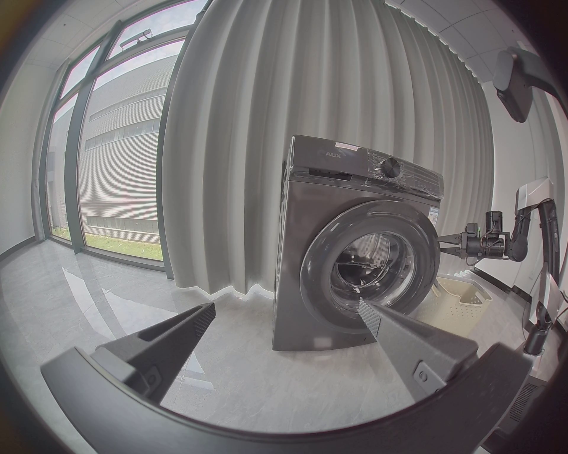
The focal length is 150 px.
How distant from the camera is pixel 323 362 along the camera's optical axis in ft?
1.73

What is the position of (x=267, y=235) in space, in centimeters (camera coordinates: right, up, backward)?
(-8.7, -4.8, -86.2)

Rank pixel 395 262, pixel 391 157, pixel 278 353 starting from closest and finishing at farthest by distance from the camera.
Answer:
1. pixel 391 157
2. pixel 395 262
3. pixel 278 353

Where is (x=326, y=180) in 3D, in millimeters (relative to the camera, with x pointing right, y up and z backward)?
(115, 124, -388)

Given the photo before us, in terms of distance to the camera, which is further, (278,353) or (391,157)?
(278,353)

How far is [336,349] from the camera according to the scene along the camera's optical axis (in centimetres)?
59.3

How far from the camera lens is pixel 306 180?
1.273ft

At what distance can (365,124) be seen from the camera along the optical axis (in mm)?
737

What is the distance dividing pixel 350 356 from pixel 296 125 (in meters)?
1.18

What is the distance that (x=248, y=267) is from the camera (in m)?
0.89

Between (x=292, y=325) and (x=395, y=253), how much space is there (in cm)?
46.6

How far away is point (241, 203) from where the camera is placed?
0.77 metres

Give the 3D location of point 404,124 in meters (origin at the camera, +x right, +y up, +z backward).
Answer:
(0.802, 0.675, -0.729)

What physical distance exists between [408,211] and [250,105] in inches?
32.18

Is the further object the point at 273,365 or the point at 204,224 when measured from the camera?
the point at 204,224

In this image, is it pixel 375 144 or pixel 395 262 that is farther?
pixel 375 144

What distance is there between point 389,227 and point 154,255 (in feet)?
5.33

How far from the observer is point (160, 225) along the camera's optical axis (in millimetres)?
834

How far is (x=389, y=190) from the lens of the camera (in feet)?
1.30

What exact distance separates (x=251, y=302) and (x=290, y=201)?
0.76 meters

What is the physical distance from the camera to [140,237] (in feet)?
3.44

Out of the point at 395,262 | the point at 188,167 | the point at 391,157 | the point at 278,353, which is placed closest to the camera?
the point at 391,157

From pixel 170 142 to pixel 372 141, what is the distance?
1.16m
